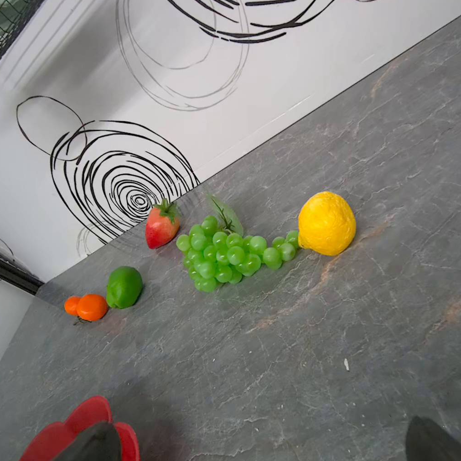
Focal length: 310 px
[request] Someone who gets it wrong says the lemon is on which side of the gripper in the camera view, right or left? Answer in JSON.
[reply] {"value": "left"}
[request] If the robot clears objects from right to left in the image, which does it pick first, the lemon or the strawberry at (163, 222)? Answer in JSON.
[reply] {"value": "the lemon"}
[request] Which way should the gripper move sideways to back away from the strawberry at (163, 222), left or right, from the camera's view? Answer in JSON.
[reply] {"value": "right"}
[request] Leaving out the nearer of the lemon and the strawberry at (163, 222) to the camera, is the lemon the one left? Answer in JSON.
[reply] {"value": "no"}
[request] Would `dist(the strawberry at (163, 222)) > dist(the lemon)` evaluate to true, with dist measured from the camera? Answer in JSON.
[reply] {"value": "yes"}
